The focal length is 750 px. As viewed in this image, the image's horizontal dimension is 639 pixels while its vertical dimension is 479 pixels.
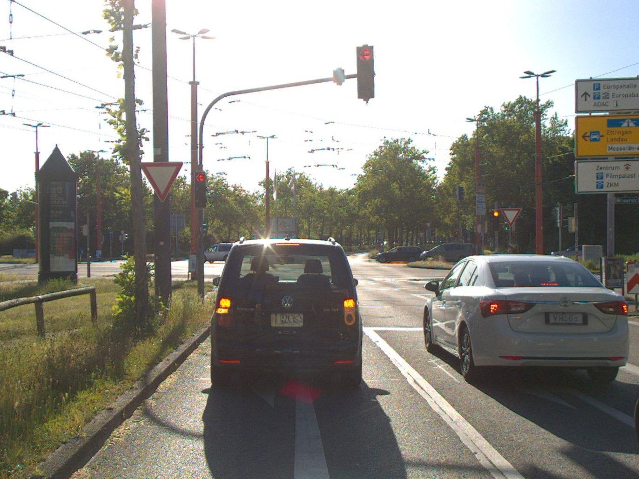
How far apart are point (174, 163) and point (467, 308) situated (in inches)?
286

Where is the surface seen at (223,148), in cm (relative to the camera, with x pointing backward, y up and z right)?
(-3964, 458, -510)

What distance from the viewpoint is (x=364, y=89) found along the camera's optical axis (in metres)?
17.0

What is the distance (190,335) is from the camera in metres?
11.6

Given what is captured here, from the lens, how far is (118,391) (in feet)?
23.9

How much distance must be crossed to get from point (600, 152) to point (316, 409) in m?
17.9

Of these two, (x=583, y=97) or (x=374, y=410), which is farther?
(x=583, y=97)

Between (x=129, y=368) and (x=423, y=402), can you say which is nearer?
(x=423, y=402)

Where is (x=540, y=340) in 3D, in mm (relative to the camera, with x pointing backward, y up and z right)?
(-8195, -1038, 2382)

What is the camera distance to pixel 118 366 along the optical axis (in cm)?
838

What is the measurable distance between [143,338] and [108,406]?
17.0ft

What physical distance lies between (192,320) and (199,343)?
1.74 meters

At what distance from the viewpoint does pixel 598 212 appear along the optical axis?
2755 inches

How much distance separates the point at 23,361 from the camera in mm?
7727

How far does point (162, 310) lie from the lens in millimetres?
13308

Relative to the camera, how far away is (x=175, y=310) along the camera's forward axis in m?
13.7

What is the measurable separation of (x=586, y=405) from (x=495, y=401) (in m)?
0.88

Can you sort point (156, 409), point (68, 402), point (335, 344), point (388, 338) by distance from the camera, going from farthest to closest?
1. point (388, 338)
2. point (335, 344)
3. point (156, 409)
4. point (68, 402)

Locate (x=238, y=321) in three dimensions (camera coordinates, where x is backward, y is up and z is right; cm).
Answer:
(-795, -83, -85)

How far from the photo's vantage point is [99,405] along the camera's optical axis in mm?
6462

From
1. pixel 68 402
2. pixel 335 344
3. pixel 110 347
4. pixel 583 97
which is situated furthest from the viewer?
pixel 583 97

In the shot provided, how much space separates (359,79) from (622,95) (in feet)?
32.4

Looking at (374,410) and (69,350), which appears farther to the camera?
(69,350)
